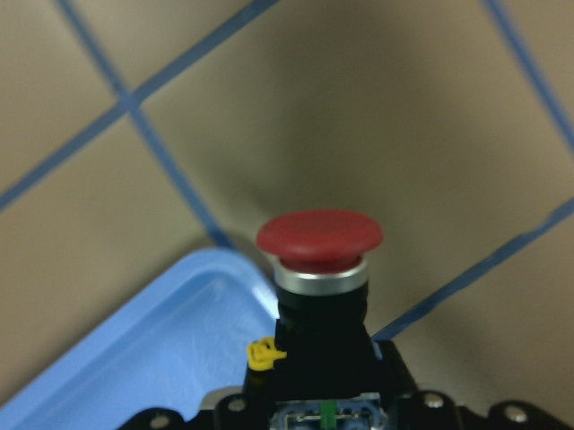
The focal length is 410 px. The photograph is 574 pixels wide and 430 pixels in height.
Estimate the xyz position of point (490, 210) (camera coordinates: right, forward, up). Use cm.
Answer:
(13.5, 28.1, 0.2)

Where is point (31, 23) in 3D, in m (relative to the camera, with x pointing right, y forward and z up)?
(-0.173, 0.276, 0.128)

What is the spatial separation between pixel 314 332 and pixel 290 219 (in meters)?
0.04

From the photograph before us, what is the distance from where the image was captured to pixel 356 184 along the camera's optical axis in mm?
279

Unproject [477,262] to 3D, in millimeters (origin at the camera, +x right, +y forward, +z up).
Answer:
(128, 284, -33)

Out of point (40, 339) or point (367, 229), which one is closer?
point (367, 229)

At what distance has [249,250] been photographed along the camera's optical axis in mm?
284

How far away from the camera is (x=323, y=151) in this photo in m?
0.28

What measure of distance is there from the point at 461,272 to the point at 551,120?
0.12 metres

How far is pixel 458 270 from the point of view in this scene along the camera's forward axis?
0.28m

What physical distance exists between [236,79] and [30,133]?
145mm

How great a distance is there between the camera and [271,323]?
27.5 cm

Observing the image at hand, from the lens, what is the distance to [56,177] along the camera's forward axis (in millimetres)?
282

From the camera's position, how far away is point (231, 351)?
282 mm

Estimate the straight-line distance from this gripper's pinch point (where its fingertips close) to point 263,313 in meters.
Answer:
0.12

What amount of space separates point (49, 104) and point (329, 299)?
0.25 m

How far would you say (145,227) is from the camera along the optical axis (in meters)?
0.28

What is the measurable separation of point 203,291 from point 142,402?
9.0cm

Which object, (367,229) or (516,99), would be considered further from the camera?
(516,99)

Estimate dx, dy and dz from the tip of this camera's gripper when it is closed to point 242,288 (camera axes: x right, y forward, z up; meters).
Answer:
(-0.044, 0.114, 0.009)

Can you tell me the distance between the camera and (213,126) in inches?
10.93

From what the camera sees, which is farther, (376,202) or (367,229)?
(376,202)

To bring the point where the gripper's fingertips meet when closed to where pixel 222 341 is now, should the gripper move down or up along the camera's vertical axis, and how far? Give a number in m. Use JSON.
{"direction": "down", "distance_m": 0.028}

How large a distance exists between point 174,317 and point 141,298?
2.6cm

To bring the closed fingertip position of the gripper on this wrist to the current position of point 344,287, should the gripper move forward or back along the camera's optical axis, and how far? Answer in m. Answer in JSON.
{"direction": "back", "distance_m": 0.024}
